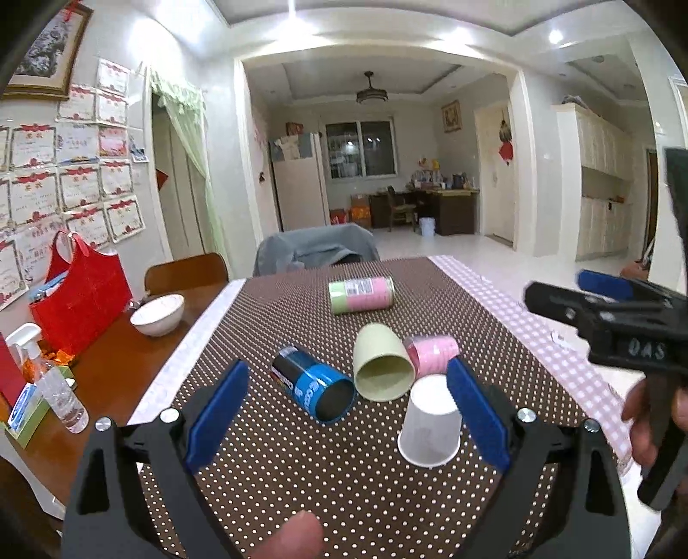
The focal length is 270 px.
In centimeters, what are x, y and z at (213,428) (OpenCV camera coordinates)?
(-4.5, 4.8, 7.3)

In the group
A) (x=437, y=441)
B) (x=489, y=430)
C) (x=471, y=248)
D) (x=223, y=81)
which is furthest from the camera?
(x=471, y=248)

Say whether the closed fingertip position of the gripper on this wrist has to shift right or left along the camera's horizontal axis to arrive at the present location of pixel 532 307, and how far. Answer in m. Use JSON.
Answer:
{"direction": "right", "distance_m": 0.107}

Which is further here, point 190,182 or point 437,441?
point 190,182

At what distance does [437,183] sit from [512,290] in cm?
299.5

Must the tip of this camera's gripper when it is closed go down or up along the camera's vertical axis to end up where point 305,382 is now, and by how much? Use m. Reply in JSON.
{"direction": "down", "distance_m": 0.076}

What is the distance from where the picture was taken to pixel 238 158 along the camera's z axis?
6.865 feet

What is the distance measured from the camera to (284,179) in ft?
12.095

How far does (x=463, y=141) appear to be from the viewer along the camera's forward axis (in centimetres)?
367.1

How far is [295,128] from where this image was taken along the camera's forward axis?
11.925ft

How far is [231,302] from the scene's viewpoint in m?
0.681

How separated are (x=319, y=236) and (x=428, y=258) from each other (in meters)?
0.471

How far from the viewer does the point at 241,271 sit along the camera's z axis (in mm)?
2489

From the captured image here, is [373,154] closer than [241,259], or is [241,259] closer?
[241,259]

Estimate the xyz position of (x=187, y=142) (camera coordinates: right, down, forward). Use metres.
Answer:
(-1.246, -1.151, 1.579)

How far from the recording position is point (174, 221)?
2015 mm

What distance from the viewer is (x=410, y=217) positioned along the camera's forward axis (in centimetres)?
468.8

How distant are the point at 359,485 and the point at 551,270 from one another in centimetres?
319.3

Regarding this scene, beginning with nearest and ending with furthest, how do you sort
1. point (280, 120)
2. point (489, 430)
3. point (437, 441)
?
point (489, 430) < point (437, 441) < point (280, 120)

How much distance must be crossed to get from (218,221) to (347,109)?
371.2 centimetres

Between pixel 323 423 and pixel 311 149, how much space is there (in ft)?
13.009

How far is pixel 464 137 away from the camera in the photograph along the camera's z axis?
3.610m

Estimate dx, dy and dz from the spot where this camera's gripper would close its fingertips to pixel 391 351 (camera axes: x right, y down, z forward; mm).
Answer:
(56, 42, 179)

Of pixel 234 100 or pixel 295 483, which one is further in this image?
pixel 234 100

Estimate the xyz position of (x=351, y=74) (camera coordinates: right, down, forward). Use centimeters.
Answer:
(8.2, -317.4, 298.2)

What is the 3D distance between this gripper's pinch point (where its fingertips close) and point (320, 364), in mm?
210

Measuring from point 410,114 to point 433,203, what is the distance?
2106 millimetres
